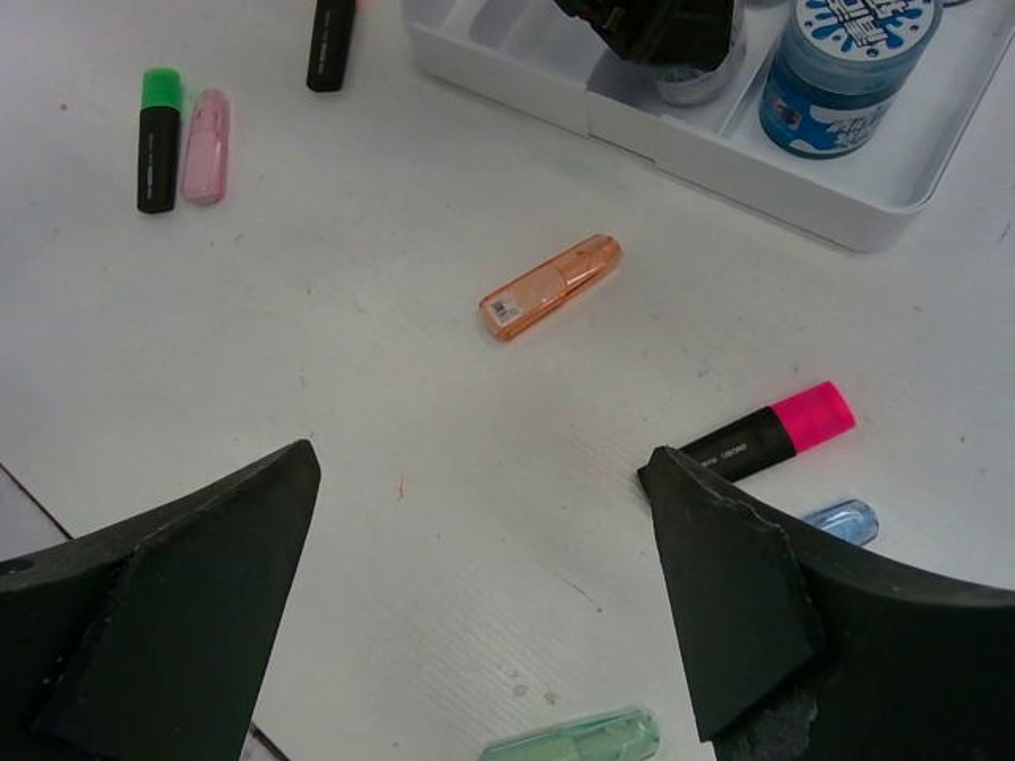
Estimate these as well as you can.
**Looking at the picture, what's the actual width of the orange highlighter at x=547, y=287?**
25 mm.

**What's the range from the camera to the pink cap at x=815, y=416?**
296 mm.

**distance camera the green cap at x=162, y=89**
422 mm.

